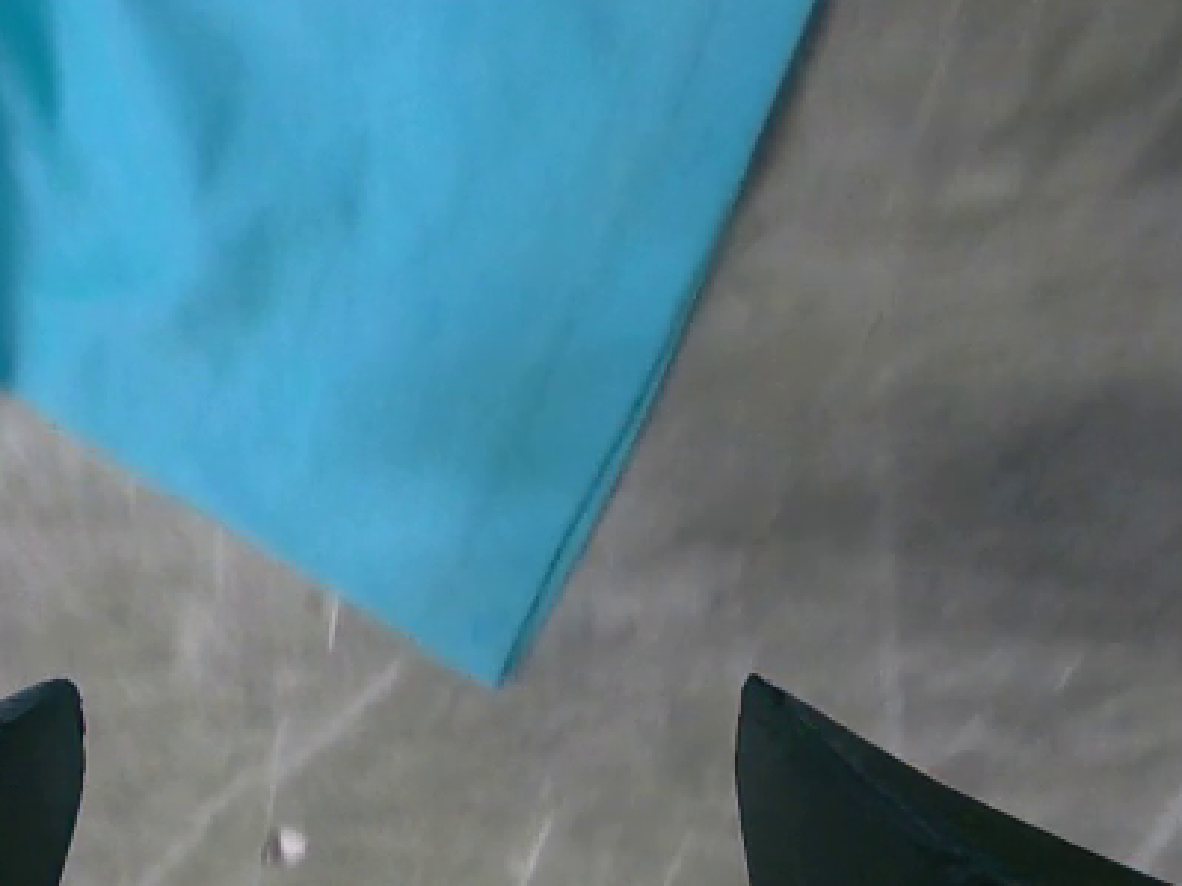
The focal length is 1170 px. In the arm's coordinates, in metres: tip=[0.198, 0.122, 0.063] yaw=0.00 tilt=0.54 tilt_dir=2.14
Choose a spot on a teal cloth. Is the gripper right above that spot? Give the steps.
Teal cloth: at (318, 179)
Spot straight below the gripper: (513, 553)
Offset right in the picture ≈ -0.032 m
Offset up in the picture ≈ 0.059 m
Picture right, in the arm's axes = (cos(yaw), sin(yaw)) = (cos(0.00), sin(0.00)) = (1.000, 0.000)
Picture up, in the arm's axes = (-sin(yaw), cos(yaw)) = (0.000, 1.000)
Move = offset right × picture right + offset up × picture up = -0.032 × (1.000, 0.000) + 0.059 × (0.000, 1.000) = (-0.032, 0.059) m
Goal = tip + move = (0.198, 0.122) + (-0.032, 0.059) = (0.166, 0.181) m
Distance to move = √((-0.032)² + 0.059²) = 0.067 m
Lined up (within 0.02 m)? 0.067 ≥ 0.02, so no
